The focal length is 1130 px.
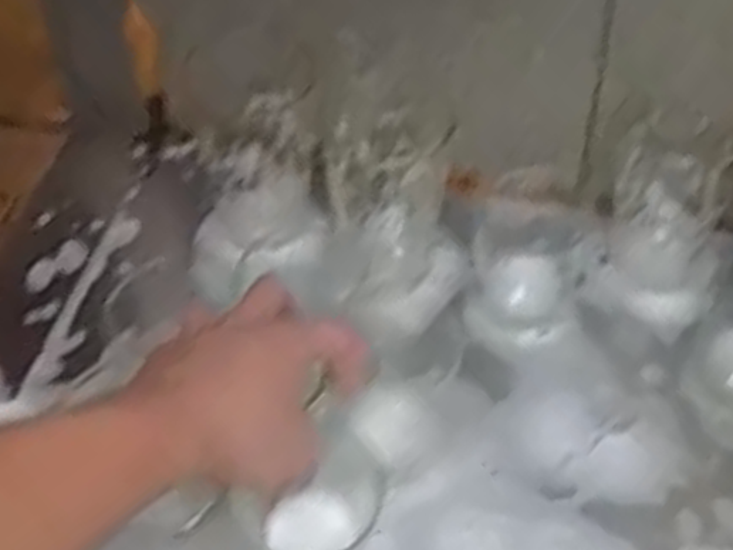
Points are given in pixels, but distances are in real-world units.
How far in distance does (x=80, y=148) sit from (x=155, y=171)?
0.068 m

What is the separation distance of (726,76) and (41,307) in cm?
50.0

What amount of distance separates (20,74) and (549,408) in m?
0.818

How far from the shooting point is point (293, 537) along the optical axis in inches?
25.56

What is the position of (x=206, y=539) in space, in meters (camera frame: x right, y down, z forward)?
(-0.092, 0.153, 0.672)

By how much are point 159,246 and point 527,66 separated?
0.299 m

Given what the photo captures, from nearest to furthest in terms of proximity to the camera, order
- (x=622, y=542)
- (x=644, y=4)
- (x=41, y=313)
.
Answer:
1. (x=622, y=542)
2. (x=644, y=4)
3. (x=41, y=313)

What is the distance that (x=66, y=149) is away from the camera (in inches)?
36.48

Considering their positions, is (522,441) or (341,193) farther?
(341,193)

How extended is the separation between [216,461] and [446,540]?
0.630ft

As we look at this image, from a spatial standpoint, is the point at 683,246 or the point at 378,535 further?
the point at 683,246

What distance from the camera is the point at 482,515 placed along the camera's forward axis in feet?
2.236

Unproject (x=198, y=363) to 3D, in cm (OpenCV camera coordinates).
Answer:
(-8.2, 4.3, 56.9)

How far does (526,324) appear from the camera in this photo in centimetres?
76.7

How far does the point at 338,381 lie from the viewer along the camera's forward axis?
62.9 cm

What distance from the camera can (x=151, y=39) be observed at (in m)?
0.846

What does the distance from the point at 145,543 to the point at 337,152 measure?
0.279m

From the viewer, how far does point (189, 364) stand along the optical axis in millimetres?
570

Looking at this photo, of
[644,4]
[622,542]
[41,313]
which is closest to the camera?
[622,542]

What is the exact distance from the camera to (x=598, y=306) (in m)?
0.802

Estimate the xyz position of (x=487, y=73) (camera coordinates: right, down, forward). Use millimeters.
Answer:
(87, -145, 803)

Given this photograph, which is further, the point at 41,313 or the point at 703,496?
the point at 41,313

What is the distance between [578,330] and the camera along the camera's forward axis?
771 millimetres
